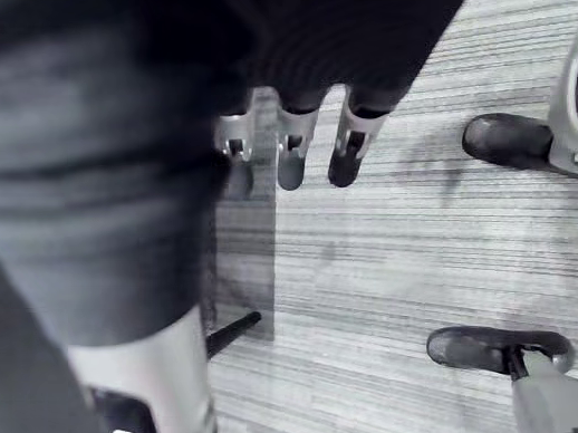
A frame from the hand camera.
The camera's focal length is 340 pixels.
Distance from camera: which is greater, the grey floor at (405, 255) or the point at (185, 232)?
grey floor at (405, 255)

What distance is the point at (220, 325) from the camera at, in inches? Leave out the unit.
30

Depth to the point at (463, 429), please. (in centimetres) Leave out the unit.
56

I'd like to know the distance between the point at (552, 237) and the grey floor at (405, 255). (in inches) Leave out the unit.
8

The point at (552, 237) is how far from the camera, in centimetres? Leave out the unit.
50

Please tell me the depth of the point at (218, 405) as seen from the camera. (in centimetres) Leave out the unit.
77

